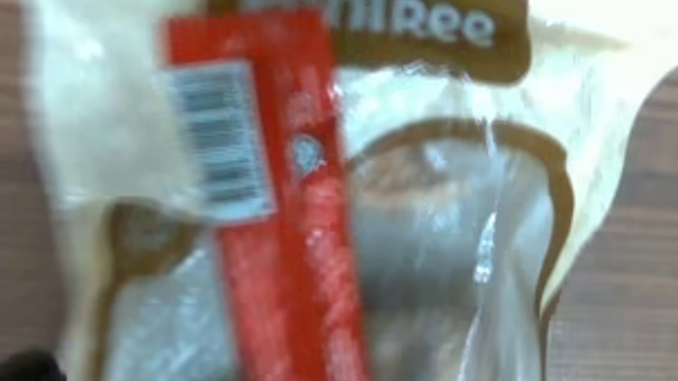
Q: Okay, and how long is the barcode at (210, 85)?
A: About 3 cm.
